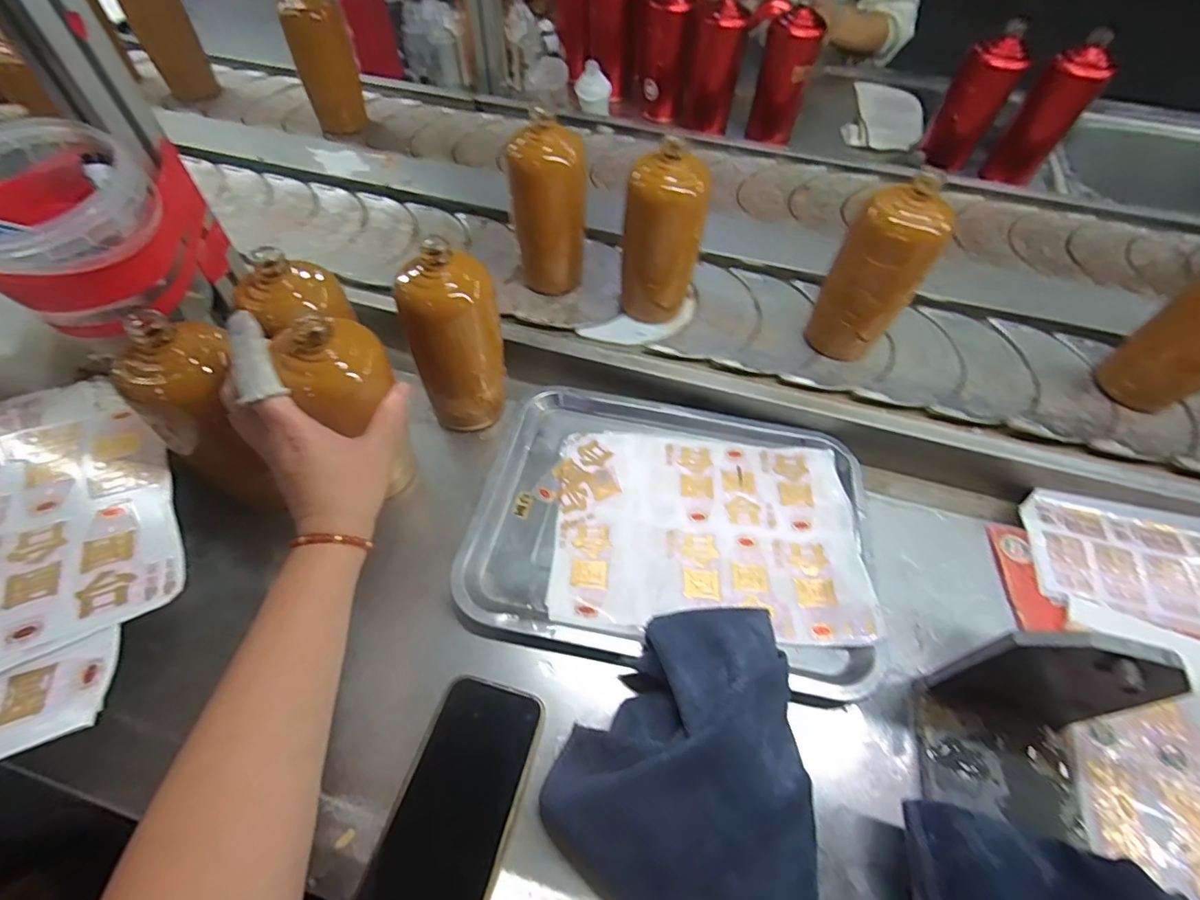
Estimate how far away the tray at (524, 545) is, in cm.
47.2
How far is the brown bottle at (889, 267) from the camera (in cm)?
51.5
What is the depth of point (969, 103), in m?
0.707
